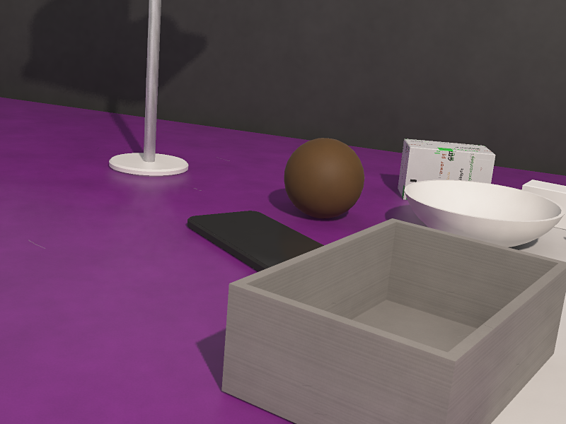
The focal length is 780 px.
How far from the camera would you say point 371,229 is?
1.573 ft

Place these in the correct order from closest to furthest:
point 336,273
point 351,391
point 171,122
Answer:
point 351,391
point 336,273
point 171,122

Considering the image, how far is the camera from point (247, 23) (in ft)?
3.623

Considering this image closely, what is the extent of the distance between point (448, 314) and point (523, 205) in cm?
26.2

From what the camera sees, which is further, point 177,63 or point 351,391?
point 177,63

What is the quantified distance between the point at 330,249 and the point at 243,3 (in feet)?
2.428

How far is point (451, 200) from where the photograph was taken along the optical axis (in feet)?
2.403

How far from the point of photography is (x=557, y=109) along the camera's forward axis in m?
1.005

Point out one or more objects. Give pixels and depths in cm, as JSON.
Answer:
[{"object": "phone", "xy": [252, 237], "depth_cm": 60.7}, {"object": "box", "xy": [443, 162], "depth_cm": 78.7}]

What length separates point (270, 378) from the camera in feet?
1.203

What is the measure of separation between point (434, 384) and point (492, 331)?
44 millimetres

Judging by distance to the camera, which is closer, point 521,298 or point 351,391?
point 351,391

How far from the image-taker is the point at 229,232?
615mm

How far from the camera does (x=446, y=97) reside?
1044mm

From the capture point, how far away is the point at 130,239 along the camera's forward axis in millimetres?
603

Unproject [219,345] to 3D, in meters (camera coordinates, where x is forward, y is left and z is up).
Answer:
(0.438, 0.036, -0.075)

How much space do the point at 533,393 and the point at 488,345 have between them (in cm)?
8.7

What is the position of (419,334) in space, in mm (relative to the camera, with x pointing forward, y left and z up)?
(465, -82, -74)
